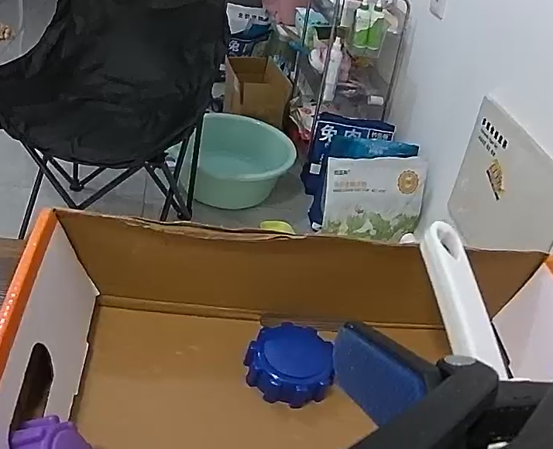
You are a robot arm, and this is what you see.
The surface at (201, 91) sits 1.345 m from the camera.
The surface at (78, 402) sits 0.286 m from the camera.
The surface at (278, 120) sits 2.048 m from the camera.
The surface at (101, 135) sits 1.278 m from the camera.
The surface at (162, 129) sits 1.302 m from the camera.
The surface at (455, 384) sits 0.096 m from the camera.
